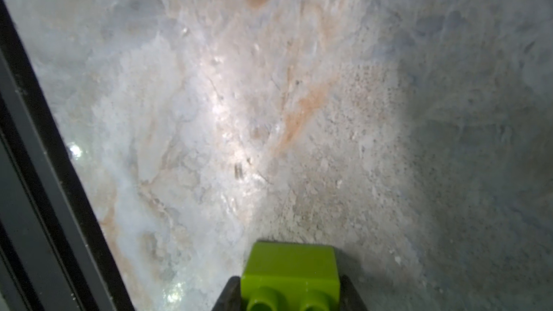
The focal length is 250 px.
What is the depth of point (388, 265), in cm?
9.6
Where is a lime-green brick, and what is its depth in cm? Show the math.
Pixel: (289, 285)
Endpoints: (243, 306), (337, 306)
Apparent size = 337 - 243 = 94 px
True size: about 2.9 cm
Depth = focal length * true size / apparent size = 250 * 2.9 / 94 = 7.7 cm
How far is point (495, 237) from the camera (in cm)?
8.9
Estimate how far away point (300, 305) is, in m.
0.08
